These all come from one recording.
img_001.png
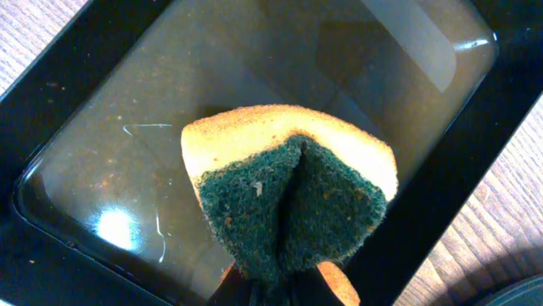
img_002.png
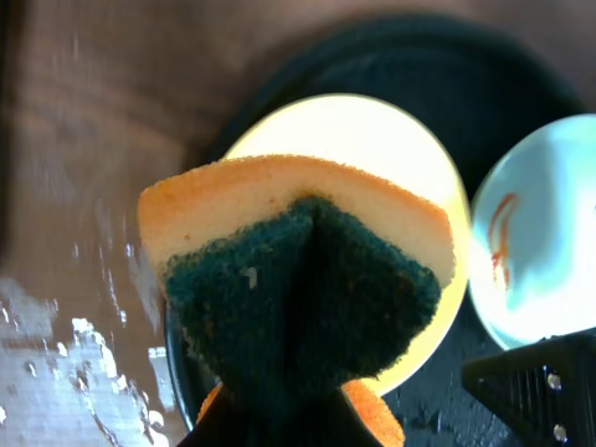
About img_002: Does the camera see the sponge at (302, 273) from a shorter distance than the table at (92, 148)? Yep
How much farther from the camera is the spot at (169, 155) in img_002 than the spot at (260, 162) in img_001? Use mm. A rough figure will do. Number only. 162
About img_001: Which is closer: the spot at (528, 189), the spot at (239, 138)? spot at (239, 138)
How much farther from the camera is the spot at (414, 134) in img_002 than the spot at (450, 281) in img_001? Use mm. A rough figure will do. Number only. 58
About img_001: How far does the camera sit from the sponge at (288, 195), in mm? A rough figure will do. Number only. 71
